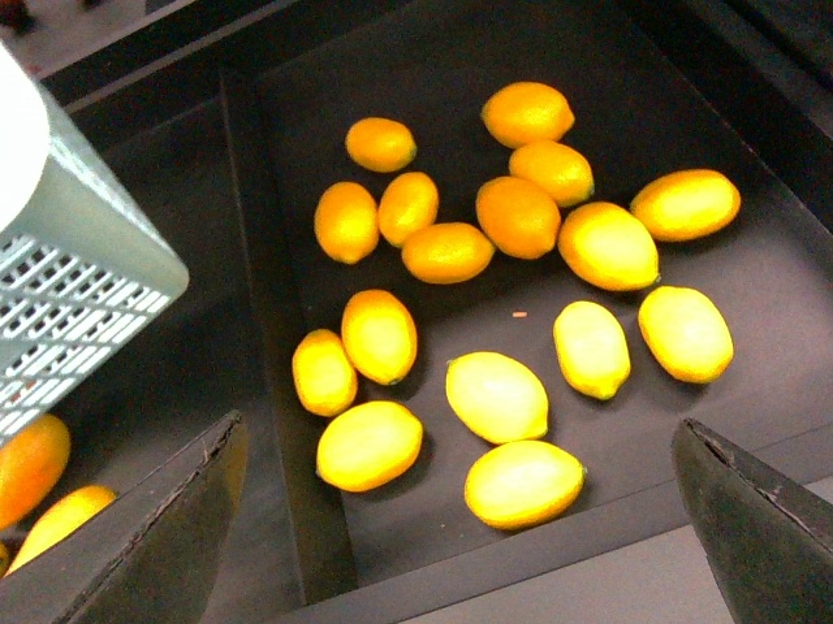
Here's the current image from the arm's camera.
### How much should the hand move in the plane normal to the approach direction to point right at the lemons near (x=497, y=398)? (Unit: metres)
right by 0.052, down by 0.181

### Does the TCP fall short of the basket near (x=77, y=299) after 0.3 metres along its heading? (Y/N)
N.

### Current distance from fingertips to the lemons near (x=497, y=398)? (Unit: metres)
0.301

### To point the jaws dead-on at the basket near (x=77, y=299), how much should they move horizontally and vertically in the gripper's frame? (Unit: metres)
left by 0.193, down by 0.061

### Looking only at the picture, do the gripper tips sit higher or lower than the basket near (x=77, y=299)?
Lower.

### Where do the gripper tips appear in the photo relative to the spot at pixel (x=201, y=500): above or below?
Above.

